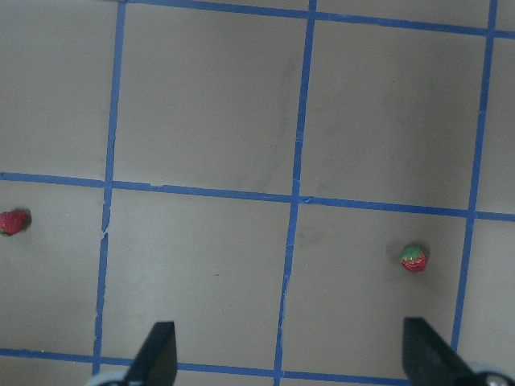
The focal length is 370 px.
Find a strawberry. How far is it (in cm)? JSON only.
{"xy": [13, 221], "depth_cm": 46.2}
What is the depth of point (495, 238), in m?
0.497
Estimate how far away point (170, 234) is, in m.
0.489
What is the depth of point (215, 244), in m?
0.491
